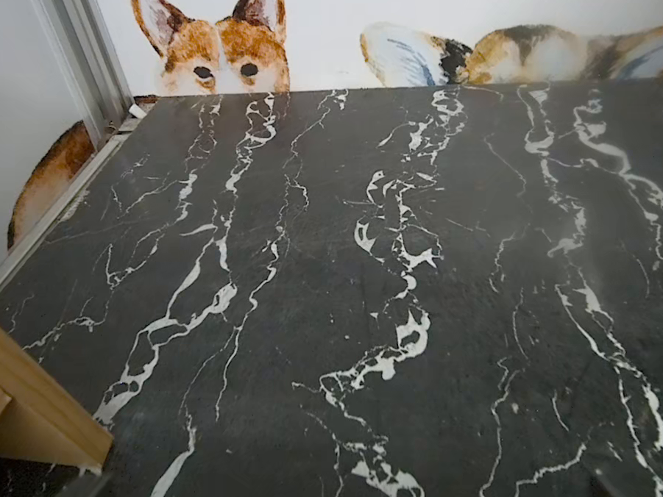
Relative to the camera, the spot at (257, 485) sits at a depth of 7.9 inches.
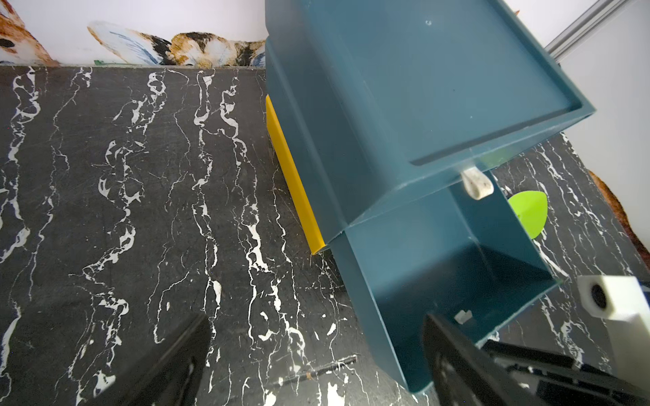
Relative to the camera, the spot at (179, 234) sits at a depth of 11.5 inches.
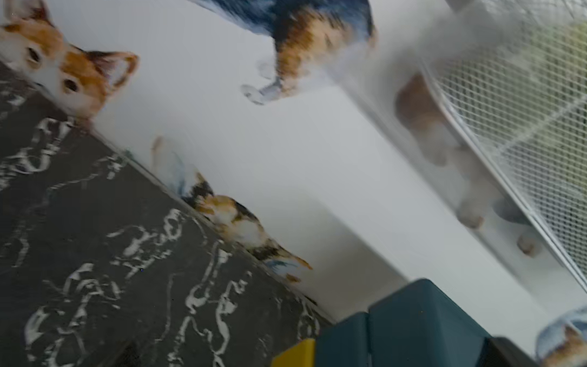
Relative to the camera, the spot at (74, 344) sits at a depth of 12.9 inches.
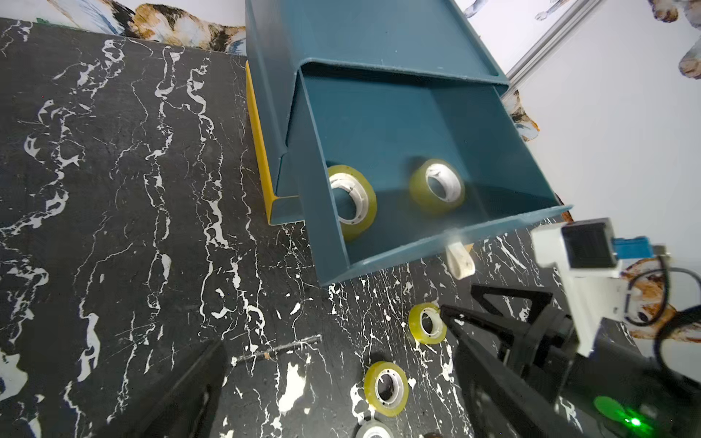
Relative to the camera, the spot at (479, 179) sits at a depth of 9.5 inches.
